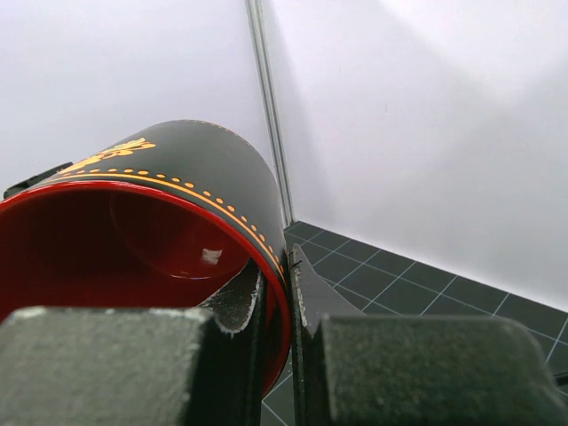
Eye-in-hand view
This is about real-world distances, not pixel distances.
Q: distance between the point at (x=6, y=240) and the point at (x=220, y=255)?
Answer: 92 mm
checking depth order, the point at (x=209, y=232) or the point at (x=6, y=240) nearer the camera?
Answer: the point at (x=6, y=240)
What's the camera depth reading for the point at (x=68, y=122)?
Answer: 720 mm
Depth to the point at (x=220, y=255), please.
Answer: 185 mm
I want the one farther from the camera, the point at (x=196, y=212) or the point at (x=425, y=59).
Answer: the point at (x=425, y=59)
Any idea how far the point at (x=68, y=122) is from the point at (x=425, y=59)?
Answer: 745 mm
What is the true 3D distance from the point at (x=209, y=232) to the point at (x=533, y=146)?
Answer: 659 mm
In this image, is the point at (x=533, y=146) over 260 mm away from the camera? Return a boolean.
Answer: true
